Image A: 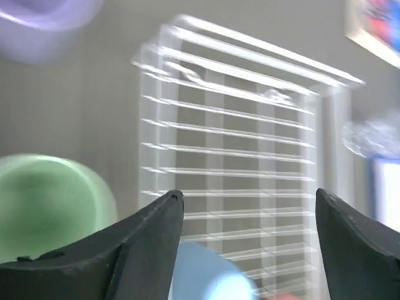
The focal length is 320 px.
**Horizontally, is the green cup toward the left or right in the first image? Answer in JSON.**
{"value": "left"}

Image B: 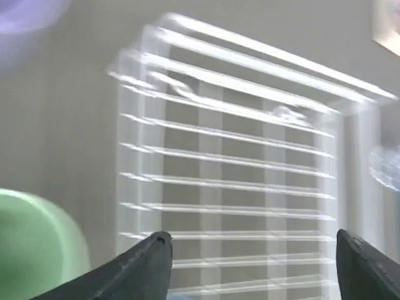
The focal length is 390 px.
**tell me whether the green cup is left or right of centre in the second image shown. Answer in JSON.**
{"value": "left"}

